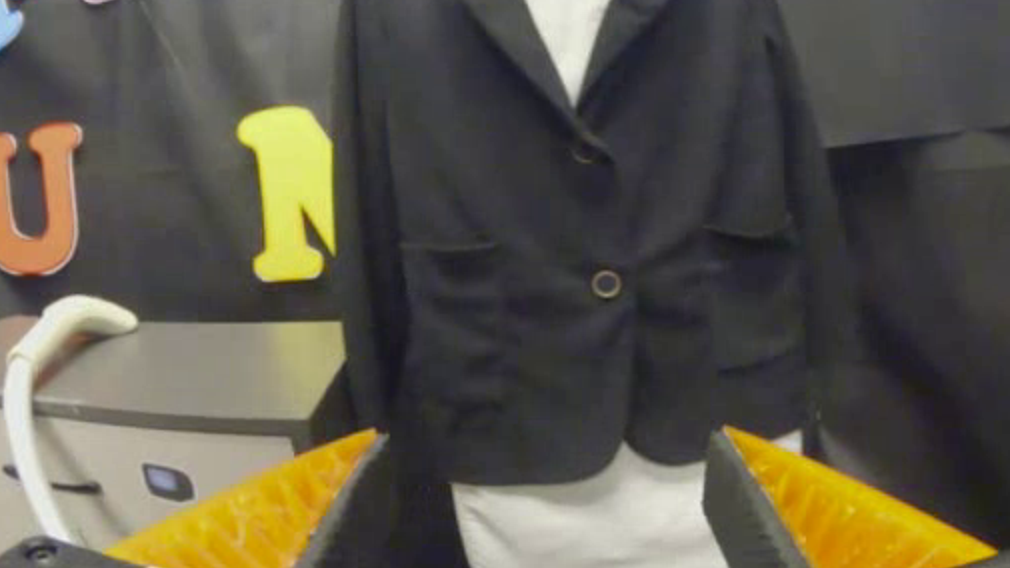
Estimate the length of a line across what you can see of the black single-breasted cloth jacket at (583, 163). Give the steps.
True size ≈ 47.1 cm
Edge pixels: (337, 194), (816, 135)
Apparent size = √((816 - 337)² + (194 - 135)²) = 483 px
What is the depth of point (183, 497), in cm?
41.0
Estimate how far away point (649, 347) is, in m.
0.546
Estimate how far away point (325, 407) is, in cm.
48.7
